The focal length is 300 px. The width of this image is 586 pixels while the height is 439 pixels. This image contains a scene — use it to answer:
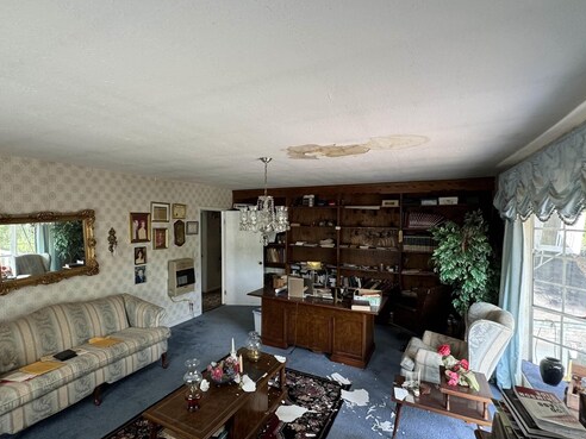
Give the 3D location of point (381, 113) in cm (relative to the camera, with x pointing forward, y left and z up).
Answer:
(176, -47, 58)

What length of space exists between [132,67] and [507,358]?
405cm

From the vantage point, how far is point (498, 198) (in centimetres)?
370

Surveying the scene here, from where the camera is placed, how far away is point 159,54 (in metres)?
1.06

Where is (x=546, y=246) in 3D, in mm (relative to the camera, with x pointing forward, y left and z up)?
(3374, -2482, -282)

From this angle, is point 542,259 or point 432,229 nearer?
point 542,259

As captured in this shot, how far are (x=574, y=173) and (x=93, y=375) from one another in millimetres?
3945

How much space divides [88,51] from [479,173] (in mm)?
4441

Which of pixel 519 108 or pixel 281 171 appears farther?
pixel 281 171

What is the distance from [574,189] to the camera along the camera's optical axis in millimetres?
1946

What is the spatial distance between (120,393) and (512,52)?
383 cm

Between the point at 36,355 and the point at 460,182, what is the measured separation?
18.2ft

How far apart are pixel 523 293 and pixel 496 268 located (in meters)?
0.87

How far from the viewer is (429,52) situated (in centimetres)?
115

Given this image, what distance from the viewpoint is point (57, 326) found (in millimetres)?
2859

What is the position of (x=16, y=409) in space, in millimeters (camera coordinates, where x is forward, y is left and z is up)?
(2054, 2138, -1468)

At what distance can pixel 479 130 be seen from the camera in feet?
7.11

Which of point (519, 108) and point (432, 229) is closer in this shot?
point (519, 108)

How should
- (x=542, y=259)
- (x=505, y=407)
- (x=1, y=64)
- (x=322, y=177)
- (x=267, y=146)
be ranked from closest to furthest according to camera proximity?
1. (x=1, y=64)
2. (x=505, y=407)
3. (x=267, y=146)
4. (x=542, y=259)
5. (x=322, y=177)

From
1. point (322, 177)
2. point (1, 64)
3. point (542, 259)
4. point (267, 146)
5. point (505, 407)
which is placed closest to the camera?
point (1, 64)

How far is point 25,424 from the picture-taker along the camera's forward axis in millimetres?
2113

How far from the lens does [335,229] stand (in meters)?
5.73

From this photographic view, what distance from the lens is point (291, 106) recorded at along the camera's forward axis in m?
1.61
